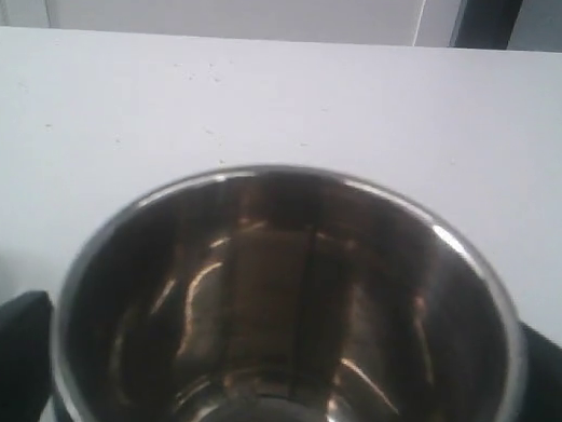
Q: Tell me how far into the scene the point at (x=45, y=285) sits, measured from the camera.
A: 0.182 metres
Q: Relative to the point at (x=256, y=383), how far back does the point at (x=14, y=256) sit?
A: 0.046 metres
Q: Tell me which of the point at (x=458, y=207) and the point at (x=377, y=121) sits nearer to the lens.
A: The point at (x=458, y=207)
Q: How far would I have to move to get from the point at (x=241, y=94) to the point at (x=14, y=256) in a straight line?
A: 0.159 metres
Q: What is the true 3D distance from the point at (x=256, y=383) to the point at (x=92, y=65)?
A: 0.251 metres
